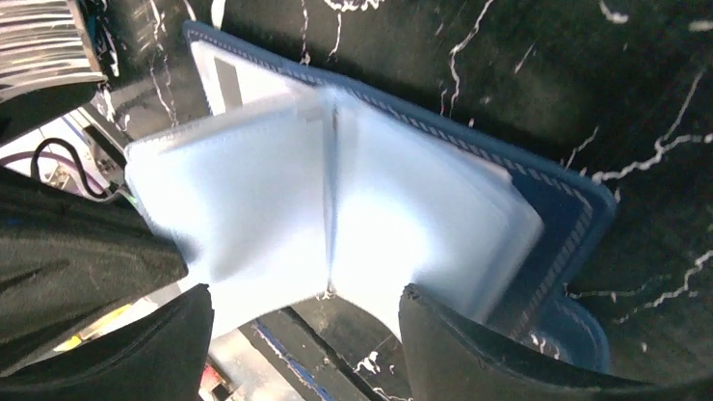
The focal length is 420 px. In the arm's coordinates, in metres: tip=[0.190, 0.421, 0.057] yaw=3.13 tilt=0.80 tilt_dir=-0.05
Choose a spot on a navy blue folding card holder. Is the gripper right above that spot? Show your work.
Navy blue folding card holder: at (574, 202)
Spot straight below the gripper: (349, 252)
Offset right in the picture ~ 0.055 m
Offset up in the picture ~ 0.058 m
Picture right, in the arm's axes = (cos(yaw), sin(yaw)) = (cos(3.13), sin(3.13)) = (-1.000, 0.012)
Picture up, in the arm's axes = (-sin(yaw), cos(yaw)) = (-0.012, -1.000)
Move = offset right * picture right + offset up * picture up = 0.055 * (-1.000, 0.012) + 0.058 * (-0.012, -1.000) = (-0.056, -0.057) m
Target = tip + move = (0.190, 0.421) + (-0.056, -0.057) = (0.134, 0.364) m
Distance to move = sqrt((-0.056)**2 + (-0.057)**2) = 0.080 m
Lined up (within 0.02 m)? 0.080 >= 0.02, so no
